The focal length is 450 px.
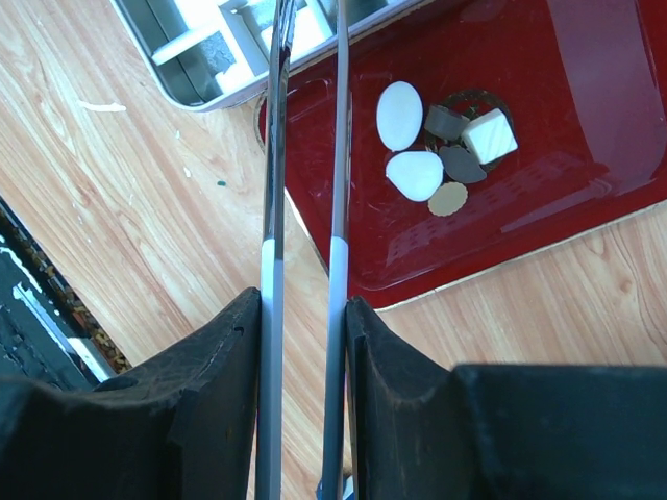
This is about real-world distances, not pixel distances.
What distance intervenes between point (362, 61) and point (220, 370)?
0.236 metres

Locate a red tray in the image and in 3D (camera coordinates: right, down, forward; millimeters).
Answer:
[604, 125], at (168, -77, 279)

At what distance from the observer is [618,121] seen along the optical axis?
0.278 m

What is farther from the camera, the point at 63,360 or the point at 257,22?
the point at 63,360

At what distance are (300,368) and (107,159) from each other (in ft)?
0.697

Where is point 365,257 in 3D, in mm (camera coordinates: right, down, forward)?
(22, 6, 320)

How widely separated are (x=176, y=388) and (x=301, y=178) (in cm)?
24.0

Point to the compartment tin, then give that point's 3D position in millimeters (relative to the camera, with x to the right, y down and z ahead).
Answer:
(197, 78), at (-87, -110, 282)

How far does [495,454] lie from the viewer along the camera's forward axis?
0.112ft

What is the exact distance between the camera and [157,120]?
0.978 feet

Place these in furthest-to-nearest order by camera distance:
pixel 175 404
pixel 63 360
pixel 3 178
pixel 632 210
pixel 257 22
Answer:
pixel 63 360, pixel 3 178, pixel 632 210, pixel 257 22, pixel 175 404

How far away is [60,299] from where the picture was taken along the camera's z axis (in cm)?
36.2

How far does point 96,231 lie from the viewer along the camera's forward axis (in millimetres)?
329

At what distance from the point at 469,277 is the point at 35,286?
1.101 feet

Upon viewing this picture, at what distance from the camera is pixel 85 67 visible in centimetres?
28.9

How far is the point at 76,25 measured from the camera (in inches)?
11.05

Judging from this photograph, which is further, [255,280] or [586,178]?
[255,280]

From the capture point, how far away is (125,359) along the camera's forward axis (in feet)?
1.265

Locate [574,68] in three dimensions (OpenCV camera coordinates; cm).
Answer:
(14.5, -10.9, 26.9)
